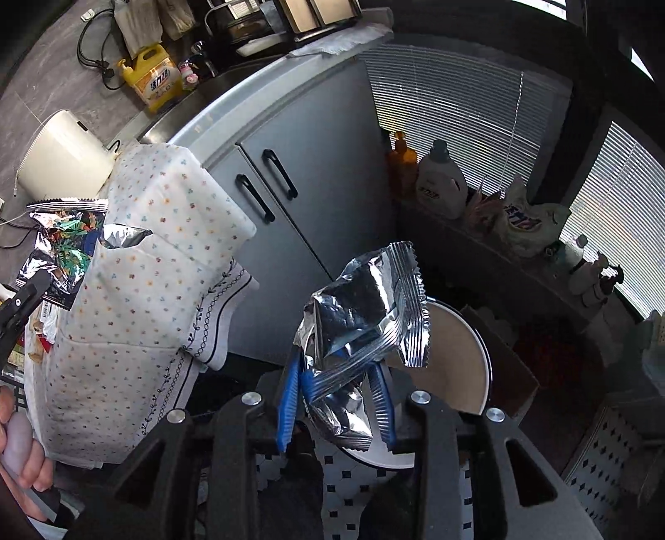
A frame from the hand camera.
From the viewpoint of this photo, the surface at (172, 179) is 260 mm away.
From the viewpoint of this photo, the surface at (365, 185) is 638 mm away.
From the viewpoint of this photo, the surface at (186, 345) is 380 mm away.
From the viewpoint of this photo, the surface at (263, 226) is 463 mm away.
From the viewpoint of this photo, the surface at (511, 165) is 493 mm away.
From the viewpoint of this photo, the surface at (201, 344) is 403 mm away.
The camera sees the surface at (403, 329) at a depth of 101 mm.
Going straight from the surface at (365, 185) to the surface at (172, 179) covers 494 mm.
